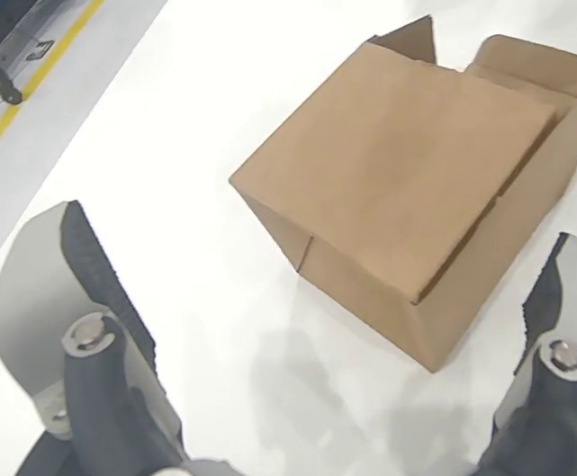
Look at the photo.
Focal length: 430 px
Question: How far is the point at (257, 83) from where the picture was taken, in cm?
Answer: 30.8 centimetres

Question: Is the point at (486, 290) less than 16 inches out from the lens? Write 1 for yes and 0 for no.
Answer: 1

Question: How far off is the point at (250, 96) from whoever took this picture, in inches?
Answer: 11.9 inches

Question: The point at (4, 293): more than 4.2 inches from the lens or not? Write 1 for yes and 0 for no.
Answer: 0

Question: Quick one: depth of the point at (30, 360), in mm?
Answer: 81 millimetres

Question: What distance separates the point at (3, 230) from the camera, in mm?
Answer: 1423 millimetres

